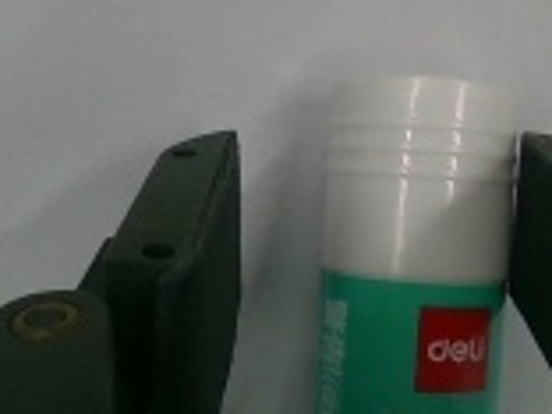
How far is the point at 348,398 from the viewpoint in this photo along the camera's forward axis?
0.321ft

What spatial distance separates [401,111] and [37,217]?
2.26 inches

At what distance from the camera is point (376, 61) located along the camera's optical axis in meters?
0.118

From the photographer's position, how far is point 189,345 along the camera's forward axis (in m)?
0.071

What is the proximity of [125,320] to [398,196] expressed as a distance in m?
0.041

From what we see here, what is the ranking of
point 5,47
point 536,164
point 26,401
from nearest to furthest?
1. point 26,401
2. point 536,164
3. point 5,47

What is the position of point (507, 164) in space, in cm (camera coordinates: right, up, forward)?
(2.8, 0.5, 9.1)

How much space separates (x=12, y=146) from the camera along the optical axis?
0.387 ft

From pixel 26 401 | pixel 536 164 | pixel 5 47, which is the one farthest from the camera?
pixel 5 47

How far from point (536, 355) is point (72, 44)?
3.40 inches

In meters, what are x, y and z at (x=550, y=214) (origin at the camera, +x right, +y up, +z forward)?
(0.032, -0.001, 0.088)

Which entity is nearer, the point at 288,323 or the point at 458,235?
the point at 458,235

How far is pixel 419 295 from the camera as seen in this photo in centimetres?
9.6

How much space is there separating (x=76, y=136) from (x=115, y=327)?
0.054 meters

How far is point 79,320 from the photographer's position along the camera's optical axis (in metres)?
0.069

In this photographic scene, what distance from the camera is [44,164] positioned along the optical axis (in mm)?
118

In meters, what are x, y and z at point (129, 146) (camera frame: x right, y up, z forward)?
(-0.022, 0.009, 0.118)

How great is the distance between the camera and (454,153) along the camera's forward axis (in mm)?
96

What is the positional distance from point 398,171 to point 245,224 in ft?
0.099

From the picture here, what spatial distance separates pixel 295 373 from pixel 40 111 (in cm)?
5.5

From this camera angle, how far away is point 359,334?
98 mm

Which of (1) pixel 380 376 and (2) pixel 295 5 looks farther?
(2) pixel 295 5
